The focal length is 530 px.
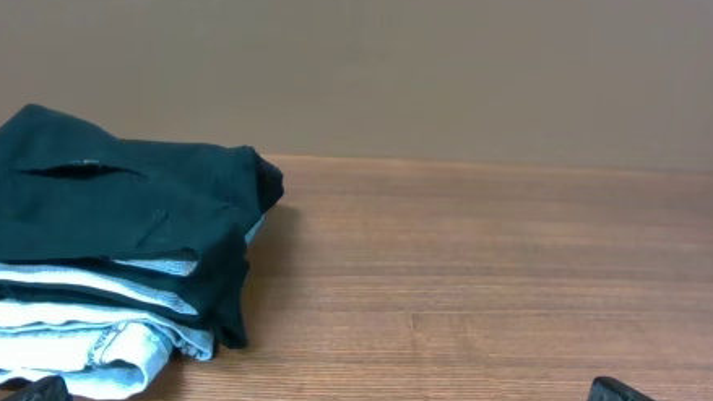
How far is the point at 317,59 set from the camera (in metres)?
0.566

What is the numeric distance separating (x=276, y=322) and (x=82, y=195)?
0.534 ft

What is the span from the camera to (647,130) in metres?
0.626

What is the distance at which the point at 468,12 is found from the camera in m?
0.549

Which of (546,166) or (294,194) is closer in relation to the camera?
(294,194)

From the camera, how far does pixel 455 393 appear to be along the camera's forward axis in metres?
0.320

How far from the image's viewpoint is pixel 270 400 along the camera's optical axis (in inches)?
11.90

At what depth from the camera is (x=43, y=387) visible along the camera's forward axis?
0.084m

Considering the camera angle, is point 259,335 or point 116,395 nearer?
point 116,395

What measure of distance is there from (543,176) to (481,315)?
283 mm

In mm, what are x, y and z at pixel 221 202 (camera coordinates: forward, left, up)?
(359, 93, -1)

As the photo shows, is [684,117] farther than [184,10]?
Yes

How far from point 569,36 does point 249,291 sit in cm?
42.5

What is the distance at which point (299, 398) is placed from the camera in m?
0.305

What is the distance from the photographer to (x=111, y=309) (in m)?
0.303

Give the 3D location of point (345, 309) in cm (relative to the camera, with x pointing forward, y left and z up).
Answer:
(38.1, 0.8, -7.9)

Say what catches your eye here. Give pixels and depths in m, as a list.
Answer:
- plain beige wall [350,38]: 0.557 m

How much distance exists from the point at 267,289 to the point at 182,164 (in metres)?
0.120
